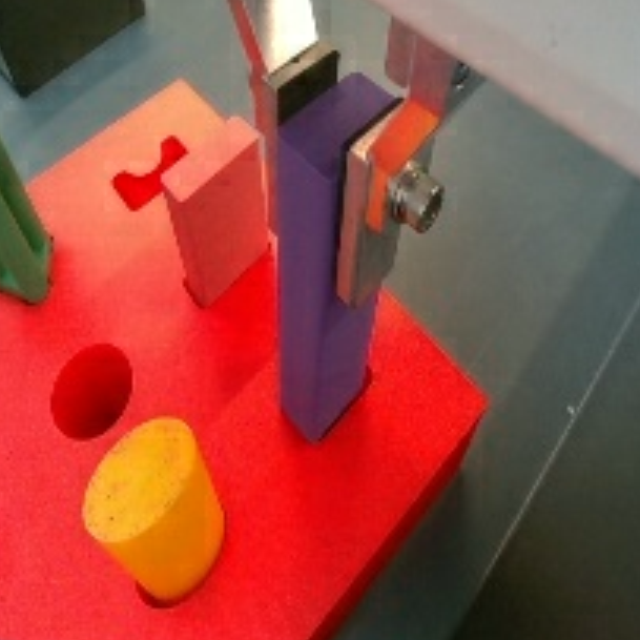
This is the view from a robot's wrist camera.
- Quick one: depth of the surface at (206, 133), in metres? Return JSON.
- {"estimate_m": 0.279}
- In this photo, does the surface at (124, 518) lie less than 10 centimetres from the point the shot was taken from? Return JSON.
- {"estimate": false}
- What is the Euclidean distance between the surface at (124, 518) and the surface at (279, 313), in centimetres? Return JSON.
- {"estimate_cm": 6.9}
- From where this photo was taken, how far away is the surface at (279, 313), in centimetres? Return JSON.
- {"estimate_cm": 16.9}
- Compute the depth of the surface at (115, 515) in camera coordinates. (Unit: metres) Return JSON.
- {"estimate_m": 0.134}
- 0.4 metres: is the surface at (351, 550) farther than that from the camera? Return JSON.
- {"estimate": false}
